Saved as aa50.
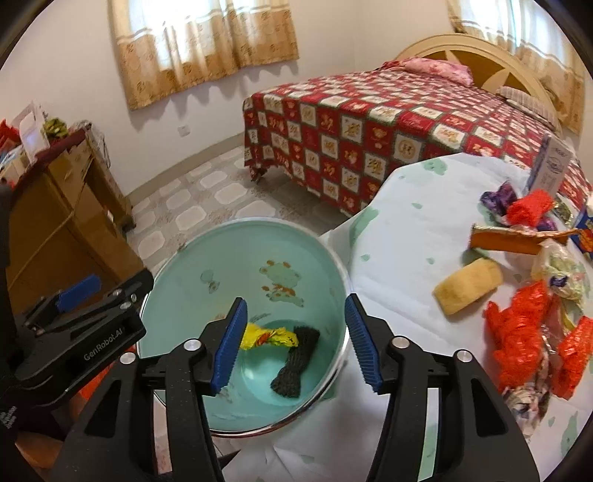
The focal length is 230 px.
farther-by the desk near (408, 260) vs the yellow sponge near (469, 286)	0.05 meters
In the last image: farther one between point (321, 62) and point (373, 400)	Point (321, 62)
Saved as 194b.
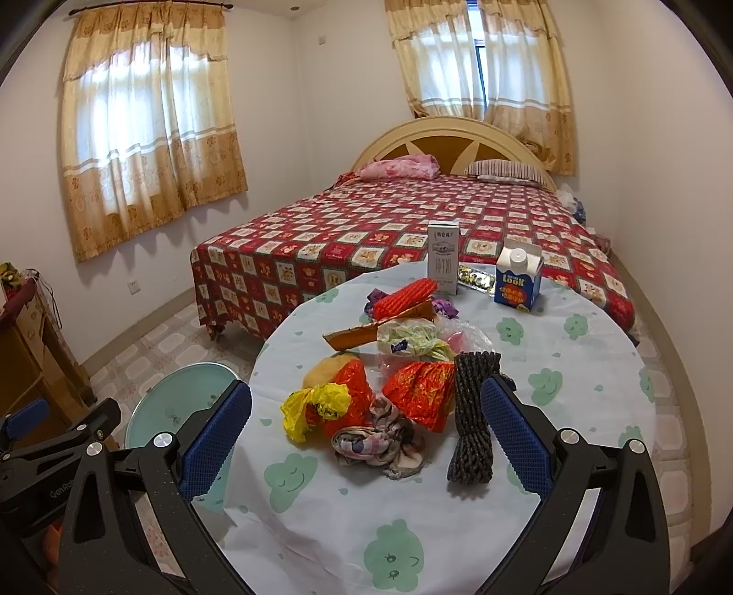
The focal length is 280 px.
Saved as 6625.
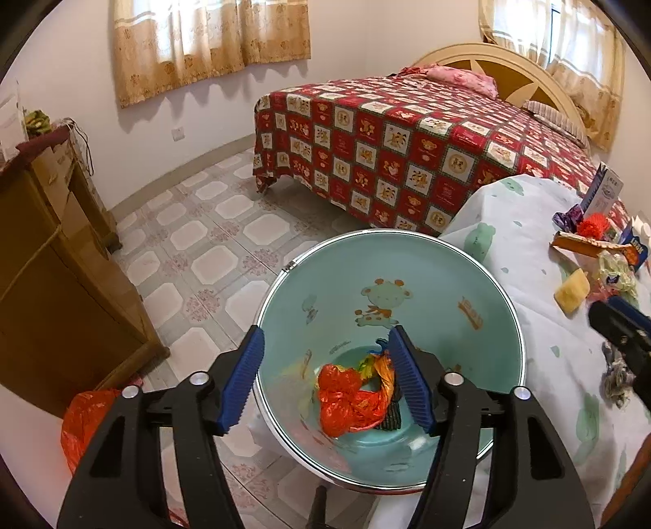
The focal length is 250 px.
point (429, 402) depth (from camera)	0.07 meters
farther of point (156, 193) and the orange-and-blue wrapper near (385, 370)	Point (156, 193)
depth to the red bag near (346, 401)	0.27 meters
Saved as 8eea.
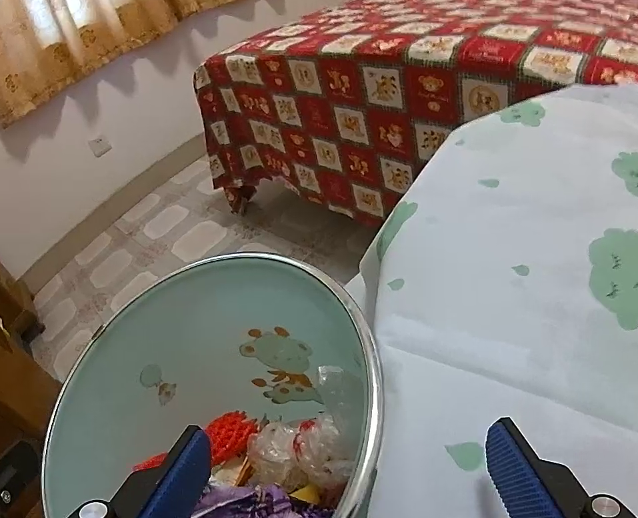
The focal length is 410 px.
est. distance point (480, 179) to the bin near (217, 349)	0.23 meters
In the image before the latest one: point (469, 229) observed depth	0.27 meters
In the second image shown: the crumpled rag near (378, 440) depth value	0.23 meters
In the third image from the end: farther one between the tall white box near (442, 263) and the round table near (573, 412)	The tall white box
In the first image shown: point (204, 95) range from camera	1.44 meters
